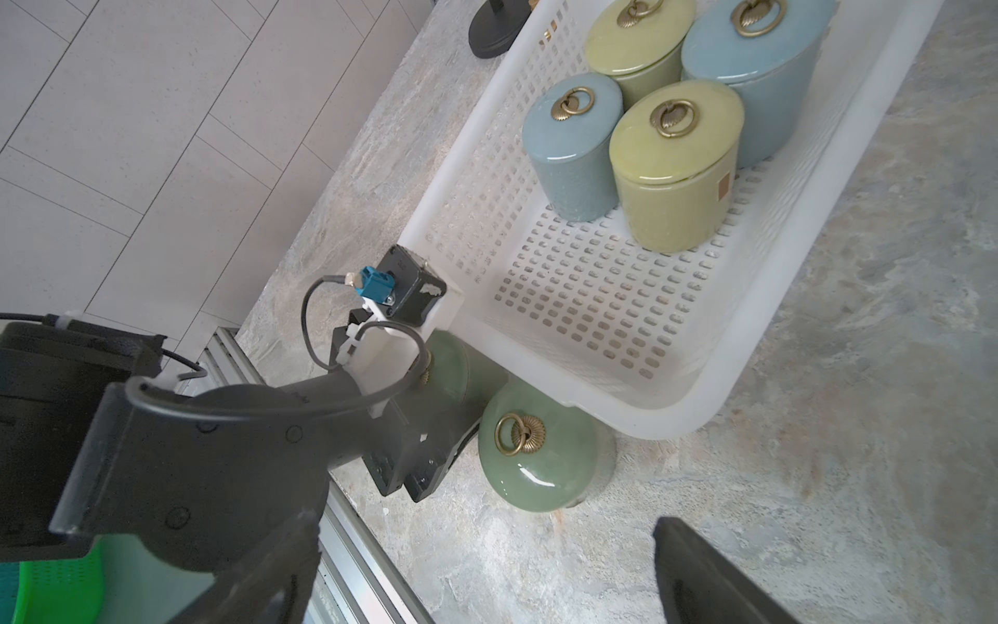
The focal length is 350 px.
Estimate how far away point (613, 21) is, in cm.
28.1
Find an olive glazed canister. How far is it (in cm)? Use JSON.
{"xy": [673, 141], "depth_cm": 22.8}
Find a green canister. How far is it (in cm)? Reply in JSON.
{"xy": [546, 447], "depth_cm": 21.2}
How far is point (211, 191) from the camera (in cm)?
59.3
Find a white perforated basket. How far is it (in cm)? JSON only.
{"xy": [632, 330], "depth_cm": 30.0}
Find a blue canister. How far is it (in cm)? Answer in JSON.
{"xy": [753, 42], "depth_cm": 22.3}
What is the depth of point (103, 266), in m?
0.543
